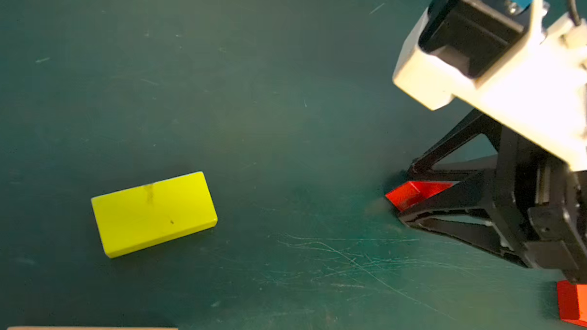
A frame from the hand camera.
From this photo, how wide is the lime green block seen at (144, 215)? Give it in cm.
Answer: about 3.1 cm
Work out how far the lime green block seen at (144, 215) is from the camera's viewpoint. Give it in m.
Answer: about 0.175 m
